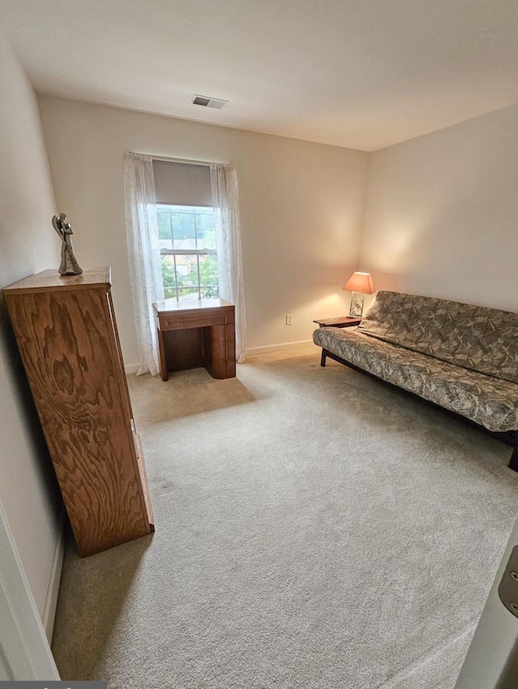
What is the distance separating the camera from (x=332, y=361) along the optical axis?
3680mm

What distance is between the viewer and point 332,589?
1.23 m

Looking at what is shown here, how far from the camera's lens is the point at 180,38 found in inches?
70.0

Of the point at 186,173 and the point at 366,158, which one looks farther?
the point at 366,158

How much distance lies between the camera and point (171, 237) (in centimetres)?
317

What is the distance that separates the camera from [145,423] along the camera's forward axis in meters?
2.39

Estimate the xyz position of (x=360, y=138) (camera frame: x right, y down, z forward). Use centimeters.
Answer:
(111, -223, 333)

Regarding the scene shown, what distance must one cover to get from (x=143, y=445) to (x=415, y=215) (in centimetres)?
349

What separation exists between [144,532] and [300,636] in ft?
2.68

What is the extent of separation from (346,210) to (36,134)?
319cm

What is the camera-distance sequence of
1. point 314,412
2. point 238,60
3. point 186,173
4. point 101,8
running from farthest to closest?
point 186,173, point 314,412, point 238,60, point 101,8

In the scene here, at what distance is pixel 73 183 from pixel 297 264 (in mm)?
2412

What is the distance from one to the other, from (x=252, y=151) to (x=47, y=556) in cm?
360

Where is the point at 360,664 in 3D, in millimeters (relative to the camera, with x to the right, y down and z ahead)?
(339, 1069, 1007)

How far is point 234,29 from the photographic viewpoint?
5.51 feet

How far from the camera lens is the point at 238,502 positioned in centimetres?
165

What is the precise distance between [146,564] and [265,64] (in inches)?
114

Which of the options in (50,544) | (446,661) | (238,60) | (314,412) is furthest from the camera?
(314,412)

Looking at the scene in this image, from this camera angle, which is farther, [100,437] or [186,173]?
[186,173]

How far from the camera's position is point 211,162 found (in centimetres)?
309

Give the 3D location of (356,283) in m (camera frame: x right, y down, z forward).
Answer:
(1.19, -0.73, 3.71)

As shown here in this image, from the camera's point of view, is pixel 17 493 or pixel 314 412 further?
pixel 314 412

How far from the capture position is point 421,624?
3.66 feet
